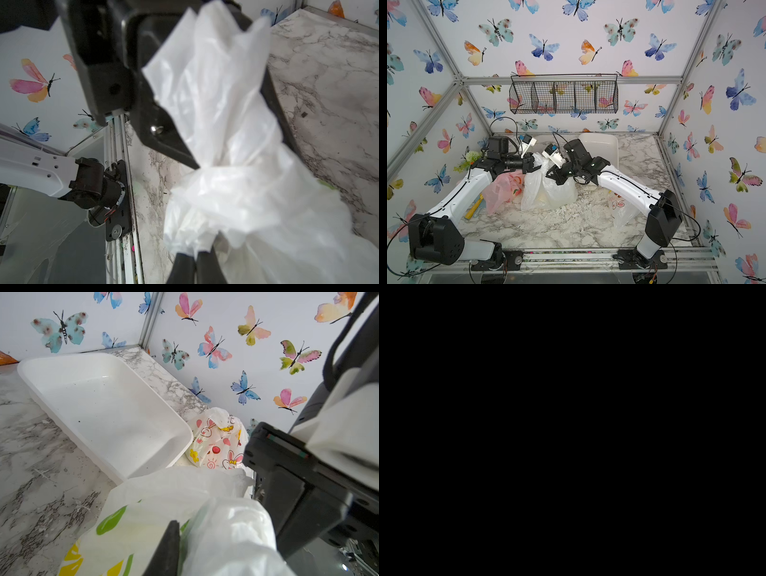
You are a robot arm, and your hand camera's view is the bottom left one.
sideways alignment to the doodle bag seen at (214, 442): 0.06 metres to the right.
TCP lateral offset to the white tray seen at (87, 402): 0.28 metres to the left.
the doodle bag seen at (214, 442) approach-axis distance ahead of gripper: 0.36 metres.
end effector approach distance the white tray seen at (87, 402): 0.35 metres.
